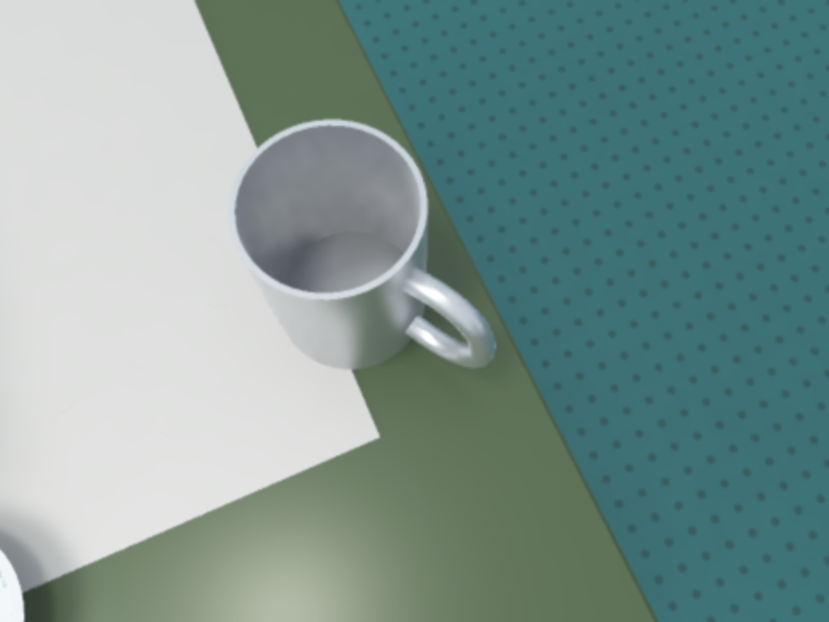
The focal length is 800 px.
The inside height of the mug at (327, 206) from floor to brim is 0.09 m.
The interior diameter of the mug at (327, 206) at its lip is 0.07 m.
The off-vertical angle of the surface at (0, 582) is 44 deg.
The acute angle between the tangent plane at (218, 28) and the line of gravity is 89 deg.
